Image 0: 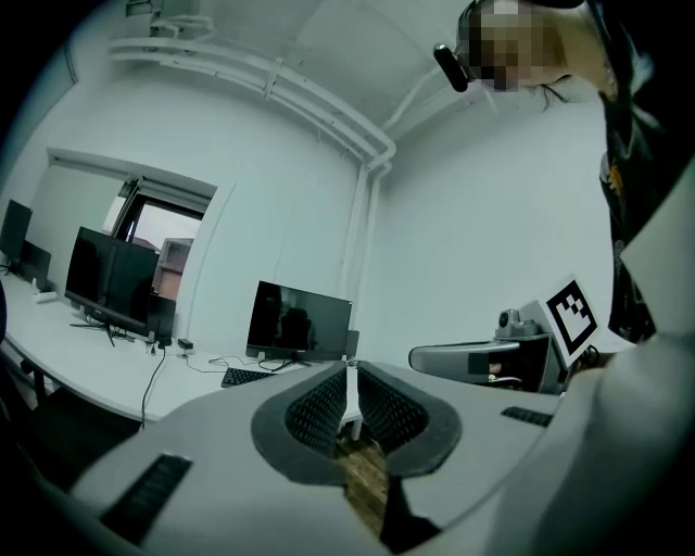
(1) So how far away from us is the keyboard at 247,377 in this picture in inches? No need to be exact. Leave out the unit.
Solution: 22
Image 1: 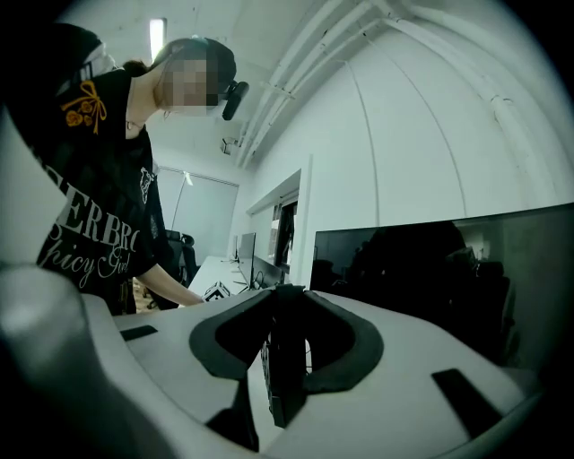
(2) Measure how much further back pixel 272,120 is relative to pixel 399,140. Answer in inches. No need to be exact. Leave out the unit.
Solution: 48
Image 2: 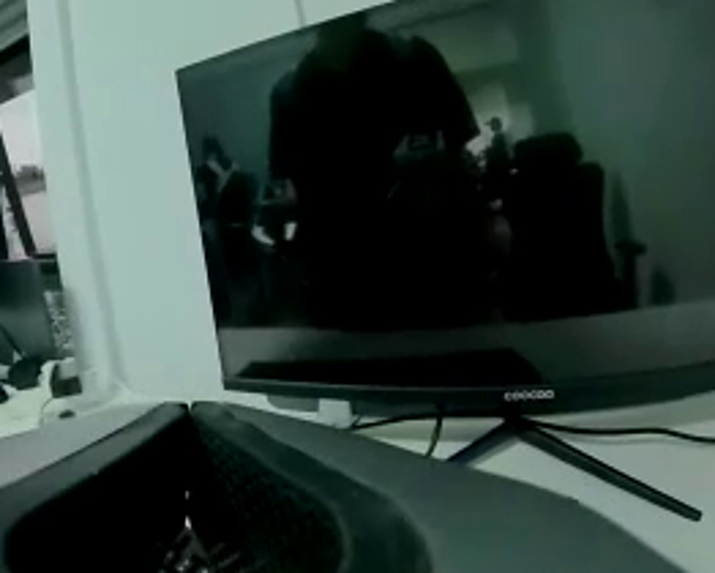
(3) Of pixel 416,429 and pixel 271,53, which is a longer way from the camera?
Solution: pixel 416,429
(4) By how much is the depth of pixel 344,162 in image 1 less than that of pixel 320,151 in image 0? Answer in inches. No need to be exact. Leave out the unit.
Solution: 30
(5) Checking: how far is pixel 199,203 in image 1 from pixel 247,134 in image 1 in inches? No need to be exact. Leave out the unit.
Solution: 67
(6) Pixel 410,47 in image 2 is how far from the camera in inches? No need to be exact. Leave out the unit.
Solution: 13
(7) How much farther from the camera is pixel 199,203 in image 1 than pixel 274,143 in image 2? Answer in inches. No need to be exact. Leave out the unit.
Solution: 87
